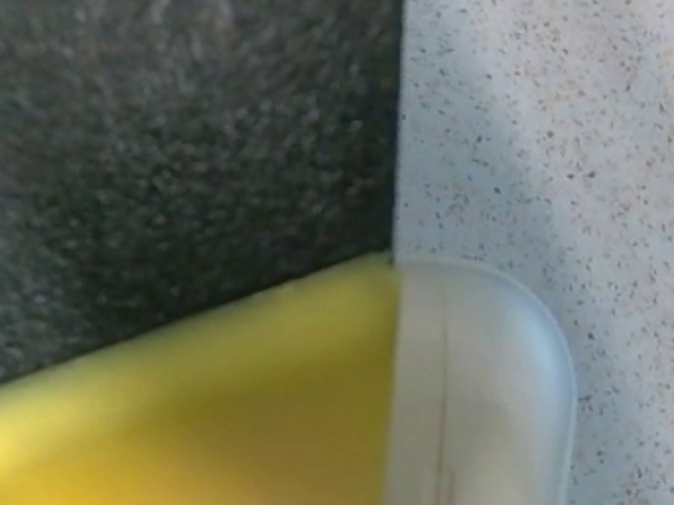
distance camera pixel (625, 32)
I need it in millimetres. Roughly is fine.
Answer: 407 millimeters
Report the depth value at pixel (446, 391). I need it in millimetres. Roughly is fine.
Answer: 67 millimeters
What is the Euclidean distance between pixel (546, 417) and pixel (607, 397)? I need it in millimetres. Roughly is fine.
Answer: 268 millimeters
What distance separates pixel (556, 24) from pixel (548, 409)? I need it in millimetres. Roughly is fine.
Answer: 360 millimeters
